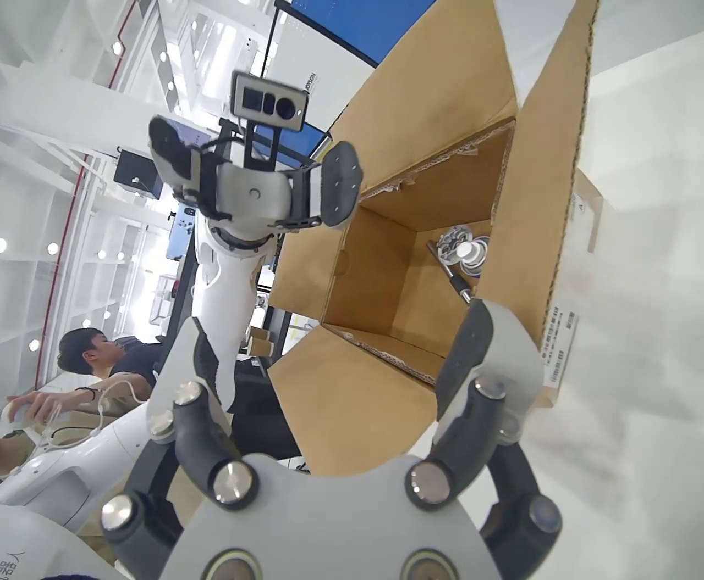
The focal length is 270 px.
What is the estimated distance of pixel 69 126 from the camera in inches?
106.08

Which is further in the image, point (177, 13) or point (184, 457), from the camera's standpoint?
point (177, 13)

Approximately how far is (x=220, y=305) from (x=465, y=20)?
38.6 centimetres

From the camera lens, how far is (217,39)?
4.112 metres

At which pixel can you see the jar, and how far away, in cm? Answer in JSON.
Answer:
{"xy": [473, 254], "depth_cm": 26.6}

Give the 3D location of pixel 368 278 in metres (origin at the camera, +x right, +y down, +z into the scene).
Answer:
(0.044, -0.020, 0.494)

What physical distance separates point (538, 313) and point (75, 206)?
6.047m

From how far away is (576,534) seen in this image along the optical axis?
0.222 meters

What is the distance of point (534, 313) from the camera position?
0.297 feet

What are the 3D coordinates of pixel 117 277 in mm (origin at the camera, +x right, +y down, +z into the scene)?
(-4136, -265, 4768)

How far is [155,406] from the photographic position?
0.078 m

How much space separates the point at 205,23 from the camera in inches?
158.00

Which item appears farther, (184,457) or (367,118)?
(367,118)

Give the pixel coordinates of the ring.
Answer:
(454,238)

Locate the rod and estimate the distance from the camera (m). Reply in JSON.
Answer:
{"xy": [455, 279], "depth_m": 0.397}

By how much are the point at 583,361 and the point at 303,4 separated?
9.564ft

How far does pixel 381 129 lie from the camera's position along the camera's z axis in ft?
1.102

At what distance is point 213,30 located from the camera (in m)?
4.055

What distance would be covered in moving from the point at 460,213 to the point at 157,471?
1.398 ft

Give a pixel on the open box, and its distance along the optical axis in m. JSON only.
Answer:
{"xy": [374, 274], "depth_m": 0.497}

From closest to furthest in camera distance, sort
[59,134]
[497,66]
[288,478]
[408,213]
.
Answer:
[288,478] < [497,66] < [408,213] < [59,134]
